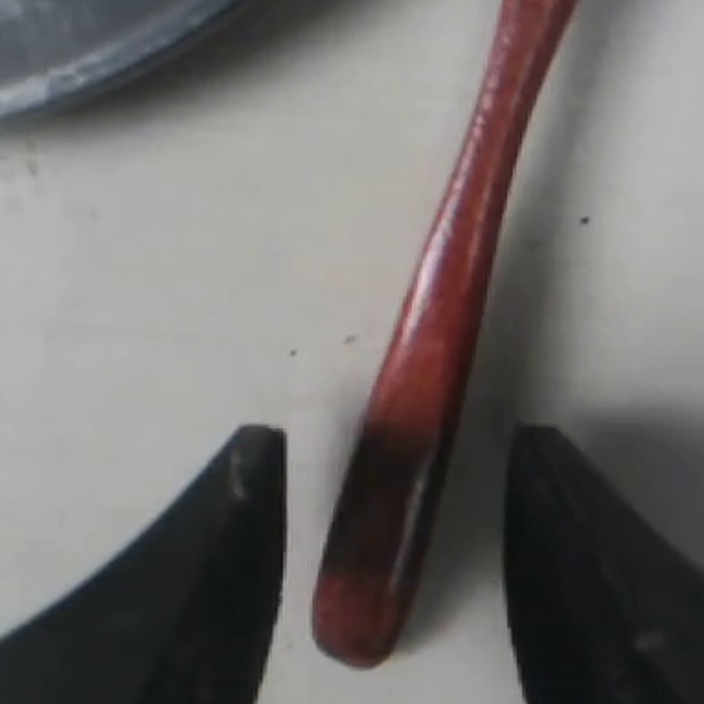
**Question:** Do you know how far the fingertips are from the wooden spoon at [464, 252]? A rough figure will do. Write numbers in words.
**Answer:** Three centimetres

